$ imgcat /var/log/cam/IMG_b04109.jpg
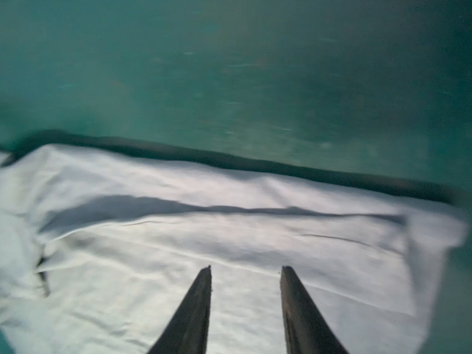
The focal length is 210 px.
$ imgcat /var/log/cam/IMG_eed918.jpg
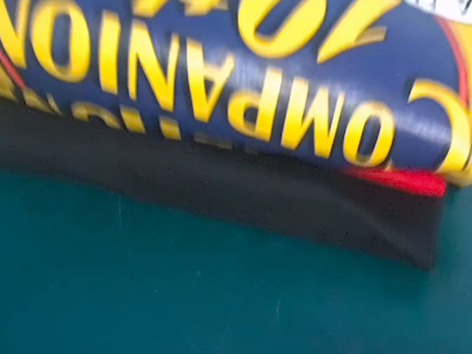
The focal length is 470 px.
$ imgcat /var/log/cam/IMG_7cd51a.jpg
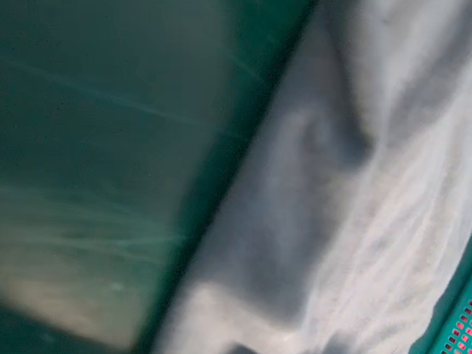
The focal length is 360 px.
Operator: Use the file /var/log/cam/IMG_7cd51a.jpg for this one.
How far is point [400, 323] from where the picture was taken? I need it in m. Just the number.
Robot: 0.172
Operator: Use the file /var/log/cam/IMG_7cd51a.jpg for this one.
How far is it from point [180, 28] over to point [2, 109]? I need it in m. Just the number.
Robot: 0.025
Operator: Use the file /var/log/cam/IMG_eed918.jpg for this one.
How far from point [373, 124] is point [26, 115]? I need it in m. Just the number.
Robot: 0.139
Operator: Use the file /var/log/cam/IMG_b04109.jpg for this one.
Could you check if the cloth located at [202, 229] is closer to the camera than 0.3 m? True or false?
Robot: true
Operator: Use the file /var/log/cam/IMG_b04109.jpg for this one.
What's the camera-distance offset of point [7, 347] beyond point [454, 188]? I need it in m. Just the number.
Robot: 0.330
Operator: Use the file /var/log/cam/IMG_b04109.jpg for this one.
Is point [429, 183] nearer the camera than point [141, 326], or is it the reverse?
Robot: point [429, 183]
